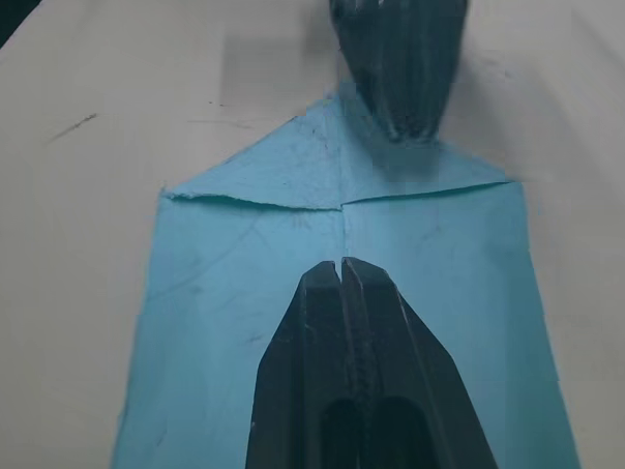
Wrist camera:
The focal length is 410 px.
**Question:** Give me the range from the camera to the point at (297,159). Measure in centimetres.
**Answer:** Around 12.3 cm.

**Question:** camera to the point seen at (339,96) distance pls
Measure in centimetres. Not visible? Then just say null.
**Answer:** Around 13.9 cm.

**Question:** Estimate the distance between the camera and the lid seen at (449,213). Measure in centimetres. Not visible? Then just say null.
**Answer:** null

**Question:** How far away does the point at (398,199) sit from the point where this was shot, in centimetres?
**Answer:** Around 11.5 cm.

